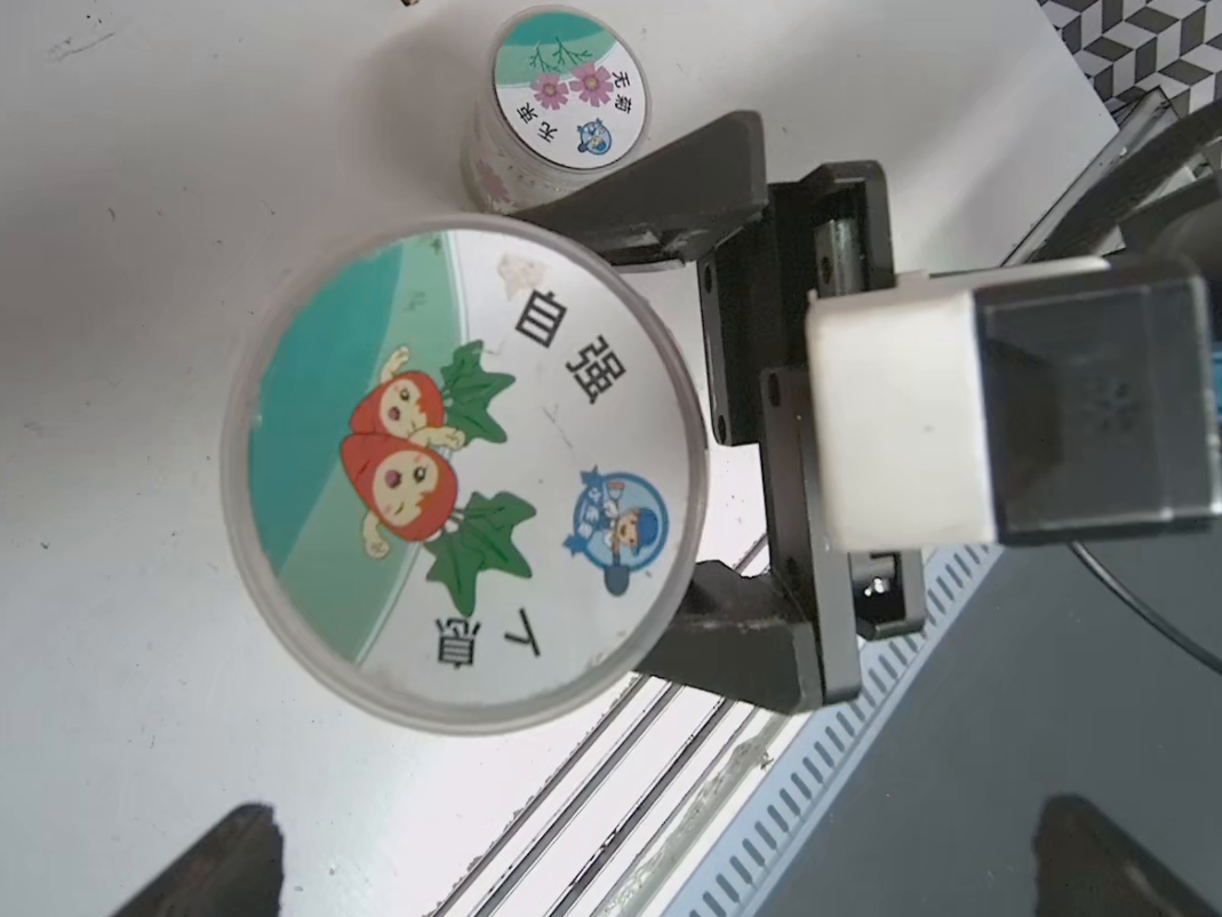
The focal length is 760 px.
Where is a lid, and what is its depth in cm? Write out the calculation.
Location: (466, 439)
Edges: (233, 544), (697, 411)
Apparent span = sqrt((697 - 233)**2 + (544 - 411)**2) = 483 px
True span ~ 8.7 cm
Depth = focal length * true span / apparent span = 760 * 8.7 / 483 = 13.7 cm
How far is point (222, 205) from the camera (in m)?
0.39
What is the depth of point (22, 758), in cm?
32.5
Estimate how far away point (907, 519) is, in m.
0.10
